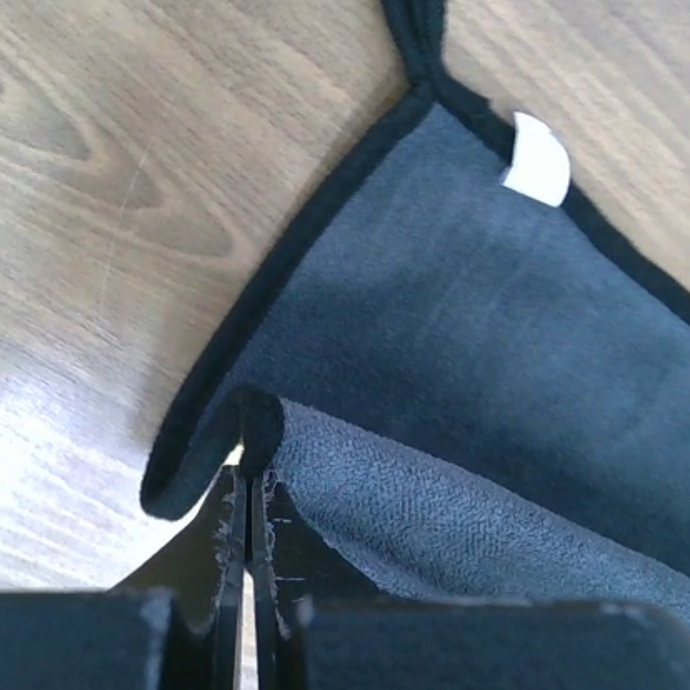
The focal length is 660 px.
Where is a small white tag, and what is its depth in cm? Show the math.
Position in the image: (539, 174)
Edges: (533, 197), (546, 127)
Size in the image = √((546 - 533)² + (197 - 127)²) = 71 px
True size ≈ 2.1 cm
Distance from the camera = focal length · true size / size in the image = 660 · 2.1 / 71 = 19.5 cm
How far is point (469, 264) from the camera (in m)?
0.217
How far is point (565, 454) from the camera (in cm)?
24.7
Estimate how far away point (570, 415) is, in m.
0.243
